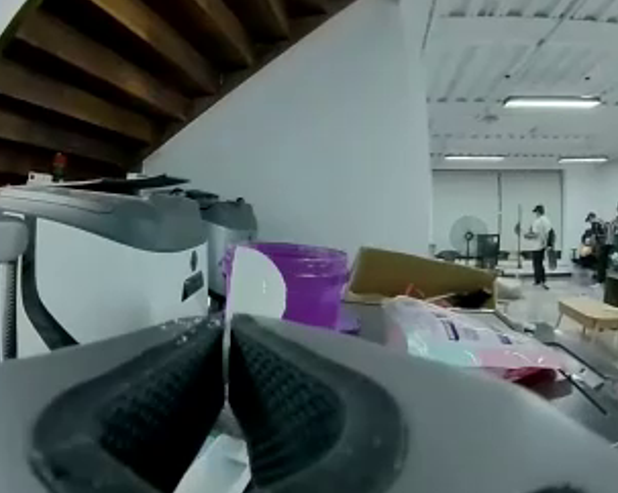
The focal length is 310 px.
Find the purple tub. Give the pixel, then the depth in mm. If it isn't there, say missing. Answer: (304, 280), 357 millimeters
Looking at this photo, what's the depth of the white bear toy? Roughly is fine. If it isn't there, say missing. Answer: missing
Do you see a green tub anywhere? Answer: no
